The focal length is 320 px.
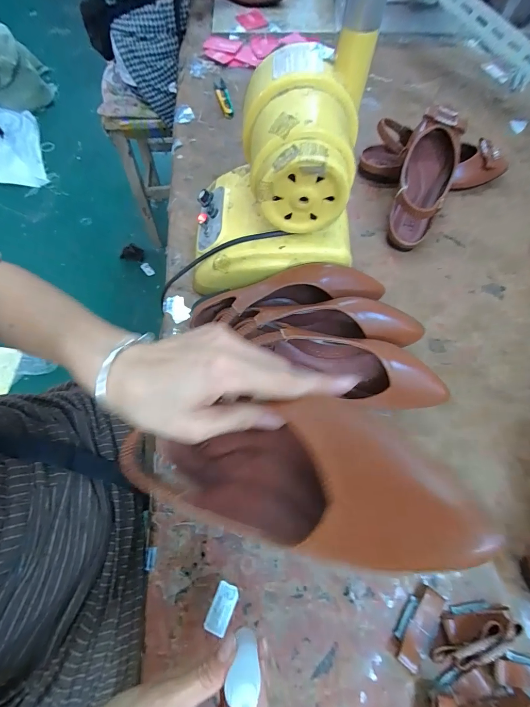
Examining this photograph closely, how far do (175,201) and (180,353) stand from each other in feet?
1.373

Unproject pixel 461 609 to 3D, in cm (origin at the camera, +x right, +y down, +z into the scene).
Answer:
(18.6, 24.3, 29.9)

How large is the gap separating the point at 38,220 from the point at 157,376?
1.753 m

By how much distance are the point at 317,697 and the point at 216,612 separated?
109mm

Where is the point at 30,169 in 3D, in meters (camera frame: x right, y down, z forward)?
(-1.164, -0.913, 1.566)

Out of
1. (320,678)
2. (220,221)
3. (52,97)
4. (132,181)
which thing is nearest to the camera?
(320,678)

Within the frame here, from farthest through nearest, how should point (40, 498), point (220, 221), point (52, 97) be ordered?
point (52, 97) → point (220, 221) → point (40, 498)

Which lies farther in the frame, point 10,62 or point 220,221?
point 10,62

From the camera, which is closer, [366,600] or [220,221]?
[366,600]

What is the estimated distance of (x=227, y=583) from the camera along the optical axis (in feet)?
1.007

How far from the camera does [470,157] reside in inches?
19.96

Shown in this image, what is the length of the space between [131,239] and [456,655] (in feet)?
5.072

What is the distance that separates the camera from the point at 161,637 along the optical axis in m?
0.288

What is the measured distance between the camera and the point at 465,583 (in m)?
0.311

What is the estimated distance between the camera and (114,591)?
1.167 ft

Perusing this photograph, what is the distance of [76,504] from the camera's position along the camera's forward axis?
1.152 feet

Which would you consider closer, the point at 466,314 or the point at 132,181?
the point at 466,314

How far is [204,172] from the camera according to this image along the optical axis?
0.537 metres

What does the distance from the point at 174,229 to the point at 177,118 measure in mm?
284

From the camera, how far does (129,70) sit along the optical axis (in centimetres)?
86.2

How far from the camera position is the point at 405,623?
0.293 meters

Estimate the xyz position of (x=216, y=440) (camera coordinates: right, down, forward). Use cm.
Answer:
(-3.9, 7.1, 25.8)

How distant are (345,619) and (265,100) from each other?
0.506 meters
